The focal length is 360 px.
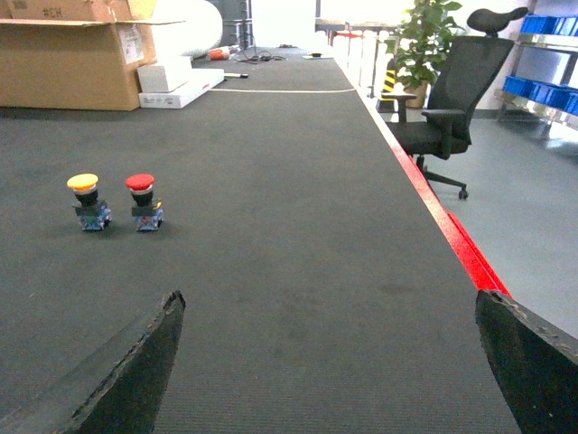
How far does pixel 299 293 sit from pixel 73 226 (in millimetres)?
366

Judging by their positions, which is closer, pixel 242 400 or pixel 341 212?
pixel 242 400

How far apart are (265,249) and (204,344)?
0.577ft

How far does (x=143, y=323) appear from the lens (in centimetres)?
8.4

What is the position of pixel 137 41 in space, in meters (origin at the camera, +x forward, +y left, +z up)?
(1.131, 0.492, 0.575)

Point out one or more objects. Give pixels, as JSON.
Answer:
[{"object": "office chair", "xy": [452, 108]}]

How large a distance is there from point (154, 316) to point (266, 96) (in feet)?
4.415

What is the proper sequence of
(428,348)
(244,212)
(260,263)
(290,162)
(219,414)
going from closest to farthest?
(219,414)
(428,348)
(260,263)
(244,212)
(290,162)

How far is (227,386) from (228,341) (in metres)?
0.050

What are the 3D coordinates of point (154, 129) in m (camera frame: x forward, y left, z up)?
(0.976, 0.377, 0.256)

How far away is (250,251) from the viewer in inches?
19.56

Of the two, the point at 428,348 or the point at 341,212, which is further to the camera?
the point at 341,212

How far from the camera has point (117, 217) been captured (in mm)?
566

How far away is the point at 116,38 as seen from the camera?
1030mm

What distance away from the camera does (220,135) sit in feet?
3.117

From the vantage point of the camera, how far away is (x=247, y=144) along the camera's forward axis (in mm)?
892

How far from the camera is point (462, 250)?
20.36 inches

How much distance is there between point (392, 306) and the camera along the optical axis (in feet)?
1.343
